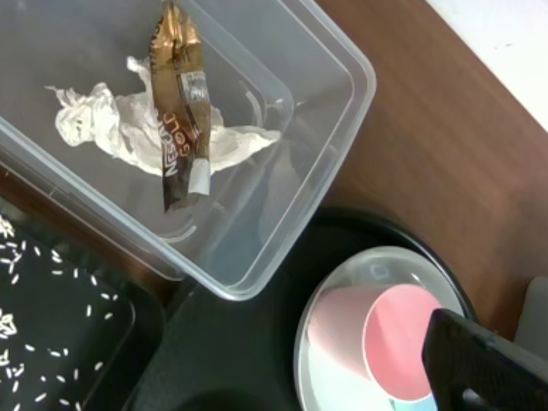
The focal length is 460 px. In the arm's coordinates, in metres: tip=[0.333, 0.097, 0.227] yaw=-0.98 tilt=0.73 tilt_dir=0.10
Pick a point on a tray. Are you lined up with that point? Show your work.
Tray: at (86, 317)
Spot straight below the gripper: (68, 279)
Offset right in the picture ≈ 0.014 m
Offset up in the picture ≈ -0.025 m
Picture right, in the arm's axes = (cos(yaw), sin(yaw)) = (cos(-0.98), sin(-0.98)) = (0.557, -0.830)
Picture up, in the arm's axes = (-sin(yaw), cos(yaw)) = (0.830, 0.557)
Move = offset right * picture right + offset up * picture up = 0.014 * (0.557, -0.830) + (-0.025) * (0.830, 0.557) = (-0.013, -0.026) m
Goal = tip + move = (0.333, 0.097) + (-0.013, -0.026) = (0.320, 0.071) m
Length of the move = sqrt((-0.013)^2 + (-0.026)^2) = 0.029 m
Lined up (within 0.02 m)? 0.029 >= 0.02, so no
